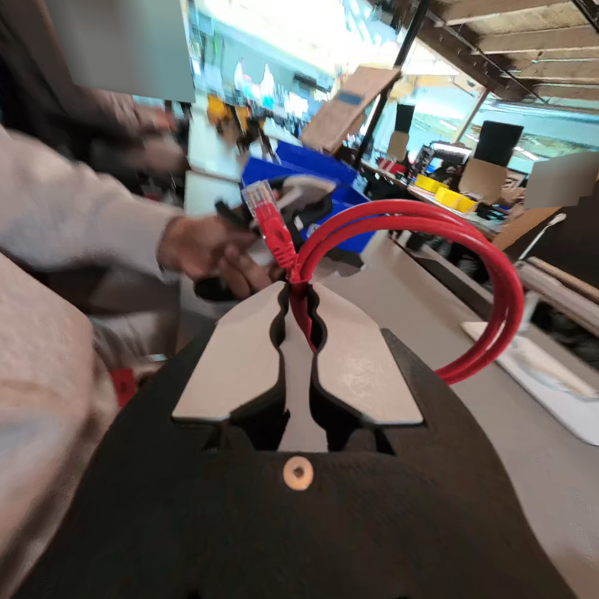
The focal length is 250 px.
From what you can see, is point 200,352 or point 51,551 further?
point 200,352

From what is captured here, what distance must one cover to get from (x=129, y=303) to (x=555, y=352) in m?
1.042

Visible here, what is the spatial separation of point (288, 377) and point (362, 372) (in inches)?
7.75

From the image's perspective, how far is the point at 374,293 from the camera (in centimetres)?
46.7

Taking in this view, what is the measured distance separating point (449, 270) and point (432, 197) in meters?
1.897

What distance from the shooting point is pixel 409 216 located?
4.35 inches

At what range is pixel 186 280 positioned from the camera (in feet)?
1.087

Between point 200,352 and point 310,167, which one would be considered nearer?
point 200,352

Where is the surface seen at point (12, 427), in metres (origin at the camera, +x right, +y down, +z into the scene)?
(-0.162, 0.072, 0.141)

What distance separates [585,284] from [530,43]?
25.015 ft

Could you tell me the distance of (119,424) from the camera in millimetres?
62

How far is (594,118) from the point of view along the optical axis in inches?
189.13

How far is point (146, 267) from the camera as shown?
0.897 ft

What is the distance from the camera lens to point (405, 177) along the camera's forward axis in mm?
2555

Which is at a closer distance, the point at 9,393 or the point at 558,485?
the point at 9,393

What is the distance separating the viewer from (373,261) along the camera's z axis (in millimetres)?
591

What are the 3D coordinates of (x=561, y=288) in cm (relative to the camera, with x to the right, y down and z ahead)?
(35.0, -1.5, 33.7)
